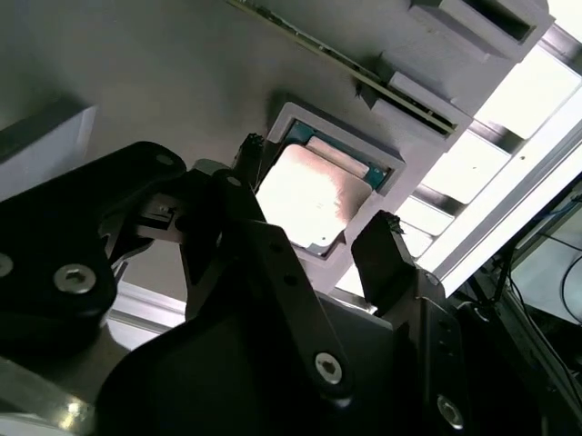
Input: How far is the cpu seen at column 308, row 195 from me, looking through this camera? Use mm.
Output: Roughly 154 millimetres.
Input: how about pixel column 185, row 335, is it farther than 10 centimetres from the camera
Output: no
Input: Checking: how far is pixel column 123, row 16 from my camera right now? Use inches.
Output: Depth: 5.1 inches.
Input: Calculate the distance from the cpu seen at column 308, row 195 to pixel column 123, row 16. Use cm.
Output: My estimate is 9.7 centimetres.
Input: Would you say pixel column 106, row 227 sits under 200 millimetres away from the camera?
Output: yes
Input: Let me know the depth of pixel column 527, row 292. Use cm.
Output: About 121.6 centimetres.
